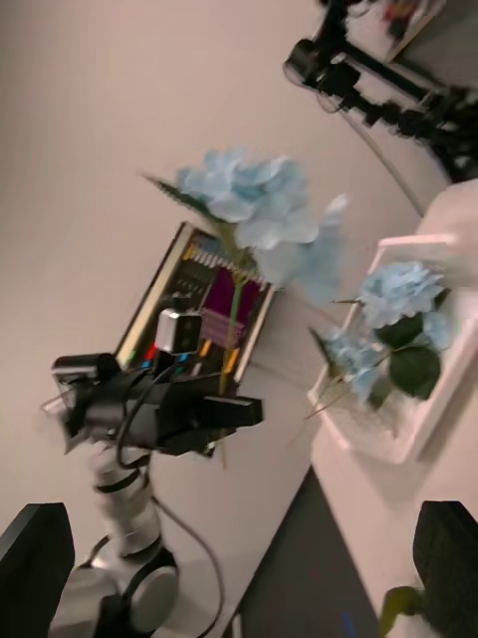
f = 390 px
Query: Someone sees this photo reflected in a mirror. Which half, right or left, should they look at to find the big green leaf at column 413, row 371?
[a] left
[b] right
Result: [a]
Query: Poking the big green leaf at column 413, row 371 so it moves away from the image's vertical centre line: left or right side?
[a] right
[b] left
Result: [b]
